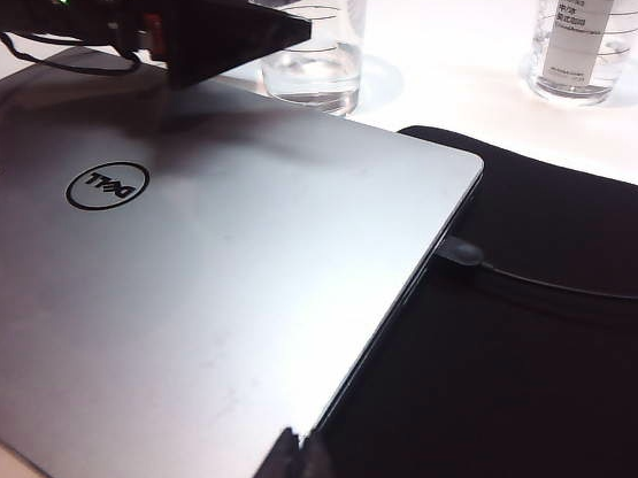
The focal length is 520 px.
How far are you from the laptop seen at (x=207, y=307)? Measure from the fingertips. Give it in inches.
Something like 4.8 inches.
